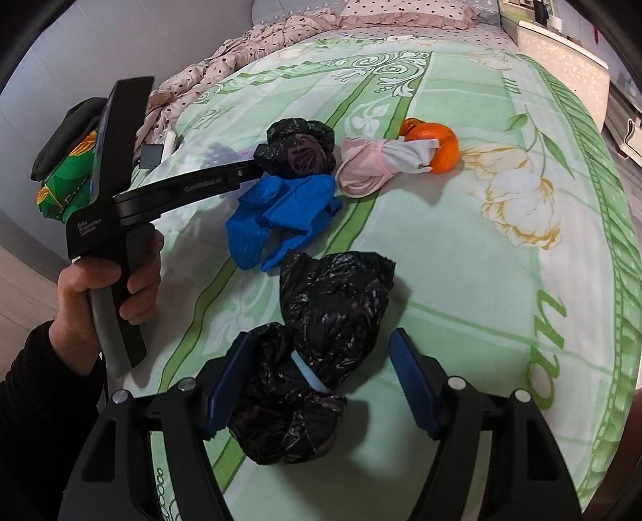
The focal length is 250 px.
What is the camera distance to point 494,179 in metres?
0.147

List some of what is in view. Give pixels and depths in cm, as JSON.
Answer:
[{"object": "pink wad", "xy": [373, 164], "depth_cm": 17.0}, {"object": "orange peel", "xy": [437, 144], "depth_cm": 14.5}, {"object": "blue glove", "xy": [285, 213], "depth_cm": 16.4}]

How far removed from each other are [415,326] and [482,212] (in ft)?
0.315

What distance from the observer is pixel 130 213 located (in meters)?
0.109

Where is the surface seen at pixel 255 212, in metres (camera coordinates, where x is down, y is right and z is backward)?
(-0.044, -0.048, -0.172)

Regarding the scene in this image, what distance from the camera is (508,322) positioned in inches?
4.03

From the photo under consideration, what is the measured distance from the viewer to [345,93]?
300 mm

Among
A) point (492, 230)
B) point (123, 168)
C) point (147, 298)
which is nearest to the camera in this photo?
point (123, 168)

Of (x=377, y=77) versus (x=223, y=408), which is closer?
(x=223, y=408)

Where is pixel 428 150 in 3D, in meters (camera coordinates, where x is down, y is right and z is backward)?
(-0.084, 0.073, -0.142)

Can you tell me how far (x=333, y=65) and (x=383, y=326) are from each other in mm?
547

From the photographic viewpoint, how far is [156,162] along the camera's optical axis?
434 millimetres

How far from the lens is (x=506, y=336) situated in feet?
0.326

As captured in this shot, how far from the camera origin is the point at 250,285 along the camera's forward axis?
0.178m

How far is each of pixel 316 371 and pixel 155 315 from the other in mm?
184

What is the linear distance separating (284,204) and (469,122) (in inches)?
8.21

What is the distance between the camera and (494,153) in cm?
15.7

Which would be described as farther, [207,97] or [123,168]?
[207,97]
